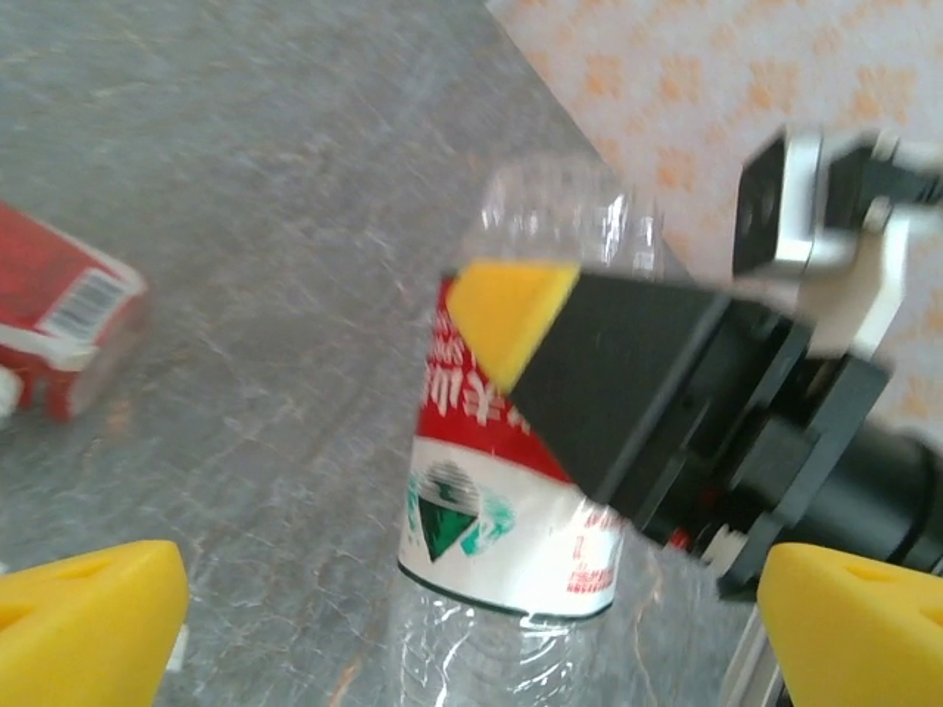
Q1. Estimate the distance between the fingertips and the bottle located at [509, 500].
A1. 67 mm.

